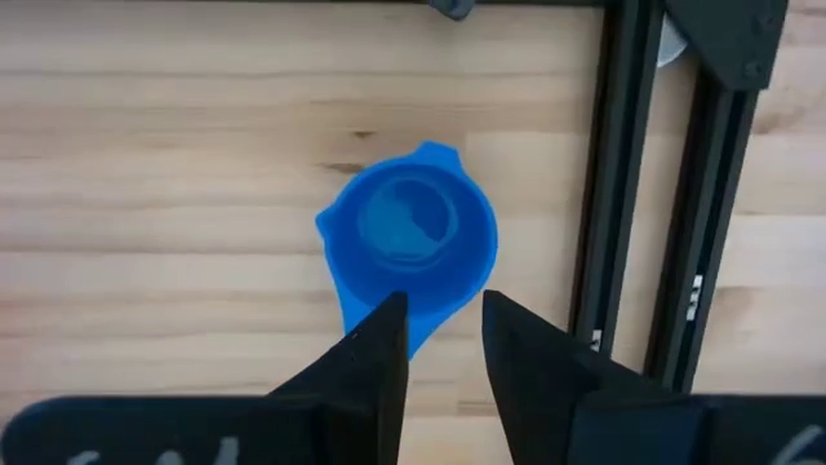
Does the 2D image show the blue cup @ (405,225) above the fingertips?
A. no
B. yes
B.
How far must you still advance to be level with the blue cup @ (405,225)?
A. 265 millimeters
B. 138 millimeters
B.
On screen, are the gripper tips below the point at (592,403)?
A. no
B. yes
A.
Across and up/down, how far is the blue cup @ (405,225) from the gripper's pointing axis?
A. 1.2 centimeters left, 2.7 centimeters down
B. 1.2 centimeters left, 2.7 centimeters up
A.
